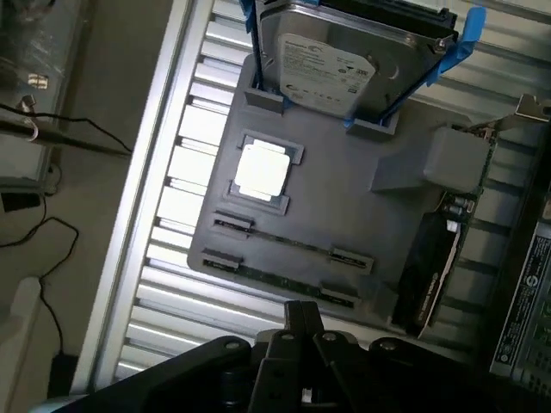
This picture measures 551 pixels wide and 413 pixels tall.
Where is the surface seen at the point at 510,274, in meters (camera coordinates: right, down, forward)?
(0.212, 0.057, 0.301)

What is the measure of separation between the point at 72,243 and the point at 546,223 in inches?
51.84

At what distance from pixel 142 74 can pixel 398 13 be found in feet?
3.87

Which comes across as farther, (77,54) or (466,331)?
(77,54)

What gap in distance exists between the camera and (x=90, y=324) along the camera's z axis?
0.32m

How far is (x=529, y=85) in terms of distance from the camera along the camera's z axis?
312mm

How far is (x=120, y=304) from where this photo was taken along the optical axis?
32.6cm

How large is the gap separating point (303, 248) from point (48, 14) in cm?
118.5

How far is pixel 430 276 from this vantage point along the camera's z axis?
0.24 metres

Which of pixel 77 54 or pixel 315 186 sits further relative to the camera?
pixel 77 54

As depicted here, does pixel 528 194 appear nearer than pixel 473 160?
No

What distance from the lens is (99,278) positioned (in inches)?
47.01

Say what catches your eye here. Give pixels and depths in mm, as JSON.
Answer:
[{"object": "grey holder", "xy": [362, 198], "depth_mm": 310}, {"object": "ram", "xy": [277, 277], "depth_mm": 313}, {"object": "processor", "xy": [261, 169], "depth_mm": 297}, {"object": "expansion card", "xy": [435, 266], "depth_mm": 241}, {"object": "hard drive", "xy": [345, 59], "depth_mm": 197}]

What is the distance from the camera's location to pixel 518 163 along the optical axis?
1.032 feet

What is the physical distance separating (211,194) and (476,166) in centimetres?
21.5

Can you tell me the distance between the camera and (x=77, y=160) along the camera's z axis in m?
1.18

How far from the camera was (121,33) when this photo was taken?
3.774 ft

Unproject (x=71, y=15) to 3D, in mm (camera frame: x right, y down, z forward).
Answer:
(-621, -596, 1021)
